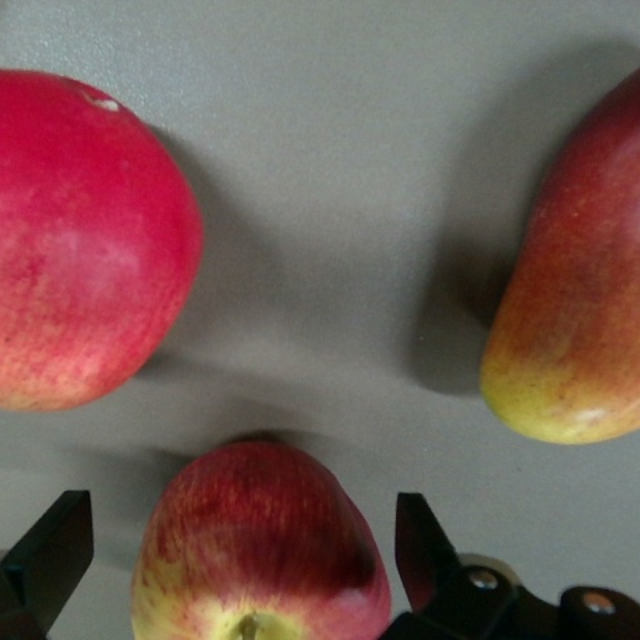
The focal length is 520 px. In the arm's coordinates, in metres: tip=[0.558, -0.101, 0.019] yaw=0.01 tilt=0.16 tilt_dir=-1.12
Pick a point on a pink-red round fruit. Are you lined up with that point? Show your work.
Pink-red round fruit: at (20, 240)
Where the gripper would land: (243, 521)
Offset right in the picture ~ -0.037 m
Offset up in the picture ~ 0.093 m
Picture right, in the arm's axes = (cos(yaw), sin(yaw)) = (cos(0.01), sin(0.01)) = (1.000, 0.010)
Picture up, in the arm's axes = (-sin(yaw), cos(yaw)) = (-0.010, 1.000)
Move = offset right * picture right + offset up * picture up = -0.037 * (1.000, 0.010) + 0.093 * (-0.010, 1.000) = (-0.038, 0.093) m
Target = tip + move = (0.558, -0.101) + (-0.038, 0.093) = (0.520, -0.008) m
Length of the move = sqrt((-0.038)**2 + 0.093**2) = 0.100 m
Lined up (within 0.02 m)? 0.100 >= 0.02, so no
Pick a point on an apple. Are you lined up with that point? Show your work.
Apple: at (260, 547)
Where the gripper would land: (243, 521)
Offset right in the picture ~ 0.004 m
Offset up in the picture ~ 0.016 m, ignoring height (the point only appears below the landing spot because of the viewpoint)
Picture right, in the arm's axes = (cos(yaw), sin(yaw)) = (cos(0.01), sin(0.01)) = (1.000, 0.010)
Picture up, in the arm's axes = (-sin(yaw), cos(yaw)) = (-0.010, 1.000)
Move = offset right * picture right + offset up * picture up = 0.004 * (1.000, 0.010) + 0.016 * (-0.010, 1.000) = (0.004, 0.016) m
Target = tip + move = (0.558, -0.101) + (0.004, 0.016) = (0.562, -0.085) m
Length of the move = sqrt(0.004**2 + 0.016**2) = 0.016 m
Lined up (within 0.02 m)? 0.016 < 0.02, so yes
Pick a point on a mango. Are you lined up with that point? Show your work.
Mango: at (606, 267)
Where the gripper would land: (243, 521)
Offset right in the picture ~ 0.092 m
Offset up in the picture ~ 0.081 m
Picture right, in the arm's axes = (cos(yaw), sin(yaw)) = (cos(0.01), sin(0.01)) = (1.000, 0.010)
Picture up, in the arm's axes = (-sin(yaw), cos(yaw)) = (-0.010, 1.000)
Move = offset right * picture right + offset up * picture up = 0.092 * (1.000, 0.010) + 0.081 * (-0.010, 1.000) = (0.091, 0.082) m
Target = tip + move = (0.558, -0.101) + (0.091, 0.082) = (0.649, -0.019) m
Length of the move = sqrt(0.091**2 + 0.082**2) = 0.122 m
Lined up (within 0.02 m)? 0.122 >= 0.02, so no
